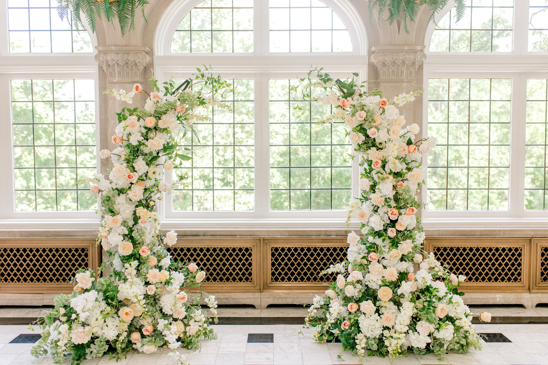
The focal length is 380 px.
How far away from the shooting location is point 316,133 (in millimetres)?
4488

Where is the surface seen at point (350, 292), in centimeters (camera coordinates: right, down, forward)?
(64, 91, 316)

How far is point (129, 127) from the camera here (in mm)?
3068

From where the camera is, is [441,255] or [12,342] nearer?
[12,342]

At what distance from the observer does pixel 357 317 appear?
317 centimetres

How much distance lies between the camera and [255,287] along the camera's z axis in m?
4.20

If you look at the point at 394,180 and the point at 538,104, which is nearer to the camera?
the point at 394,180

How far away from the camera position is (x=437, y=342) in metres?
3.13

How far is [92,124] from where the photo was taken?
448 cm

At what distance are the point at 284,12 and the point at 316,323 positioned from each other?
339cm

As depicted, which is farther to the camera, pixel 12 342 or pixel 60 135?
pixel 60 135

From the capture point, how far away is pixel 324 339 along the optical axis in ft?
11.0

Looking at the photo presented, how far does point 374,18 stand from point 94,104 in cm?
334

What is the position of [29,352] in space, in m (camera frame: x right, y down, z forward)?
(-2.08, 1.44, 3.23)

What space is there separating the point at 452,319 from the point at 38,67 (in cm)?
499

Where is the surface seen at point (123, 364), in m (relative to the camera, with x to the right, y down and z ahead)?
(-1.19, 1.44, 3.02)

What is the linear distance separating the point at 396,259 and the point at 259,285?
1677 mm

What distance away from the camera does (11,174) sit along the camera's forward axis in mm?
4488

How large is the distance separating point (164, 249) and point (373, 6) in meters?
3.18

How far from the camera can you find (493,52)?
4.38m

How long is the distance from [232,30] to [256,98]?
0.83 m
